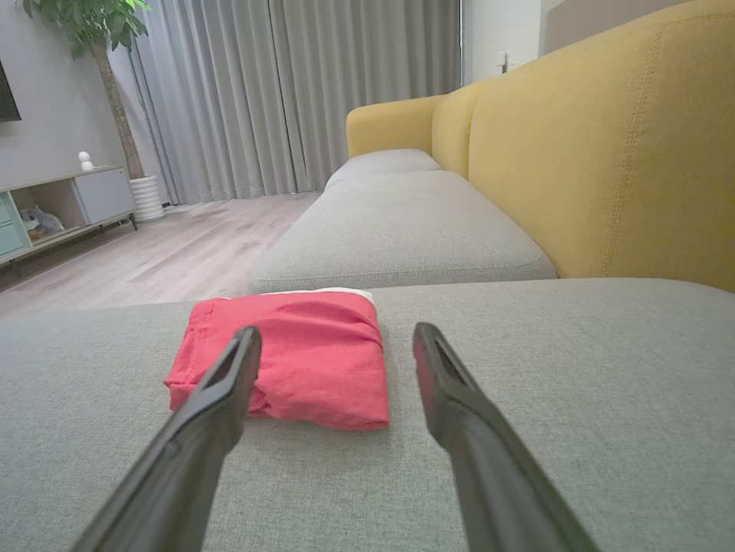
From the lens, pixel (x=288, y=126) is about three hundred fifty-six centimetres away.
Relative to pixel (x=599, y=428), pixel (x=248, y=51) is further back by three hundred twelve centimetres.
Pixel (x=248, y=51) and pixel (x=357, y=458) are three hundred ninety centimetres apart.
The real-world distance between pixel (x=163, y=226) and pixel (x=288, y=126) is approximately one hundred forty-seven centimetres.
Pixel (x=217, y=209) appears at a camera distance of three hundred thirty-three centimetres.
